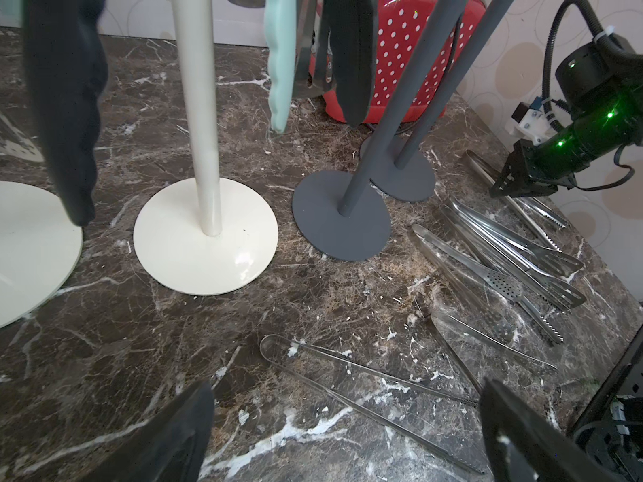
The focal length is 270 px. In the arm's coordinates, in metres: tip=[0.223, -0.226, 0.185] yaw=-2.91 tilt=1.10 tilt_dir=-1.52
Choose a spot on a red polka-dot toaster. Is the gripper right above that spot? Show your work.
Red polka-dot toaster: pixel (390, 49)
Going straight down, the gripper lands at: (277, 422)
Error right in the image ~ 0.082 m
Error up in the image ~ 0.412 m
Image right, in the arm's axes = (cos(yaw), sin(yaw)) = (cos(-2.91), sin(-2.91)) = (-0.973, -0.230)
Image up, in the arm's axes = (-sin(yaw), cos(yaw)) = (0.230, -0.973)
Move = error right * image right + error up * image up = 0.082 * (-0.973, -0.230) + 0.412 * (0.230, -0.973) = (0.015, -0.420) m
Target = tip + move = (0.223, -0.226) + (0.015, -0.420) = (0.238, -0.646) m
Length of the move = sqrt(0.015**2 + (-0.420)**2) = 0.420 m
Lined up (within 0.02 m)? 0.420 >= 0.02, so no
